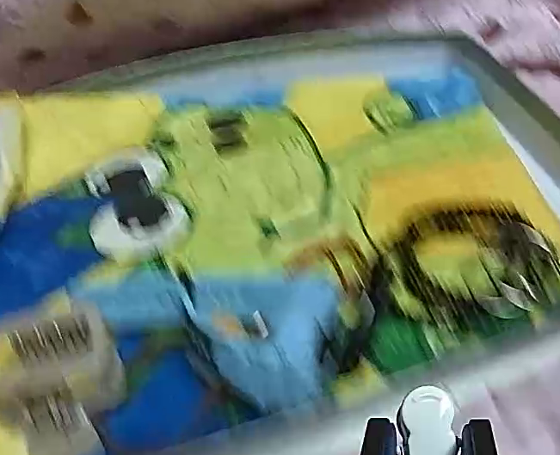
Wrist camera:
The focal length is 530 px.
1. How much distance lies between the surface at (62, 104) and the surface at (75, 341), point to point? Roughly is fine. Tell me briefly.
18 centimeters
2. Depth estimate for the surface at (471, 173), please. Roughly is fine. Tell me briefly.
It's about 30 centimeters away.
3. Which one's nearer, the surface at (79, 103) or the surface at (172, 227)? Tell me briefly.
The closer one is the surface at (172, 227).
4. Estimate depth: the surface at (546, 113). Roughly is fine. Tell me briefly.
Somewhere near 29 centimeters.
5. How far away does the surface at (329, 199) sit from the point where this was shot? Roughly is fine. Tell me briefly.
That's 28 centimeters.
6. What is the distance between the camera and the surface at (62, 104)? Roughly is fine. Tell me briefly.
Close to 32 centimeters.
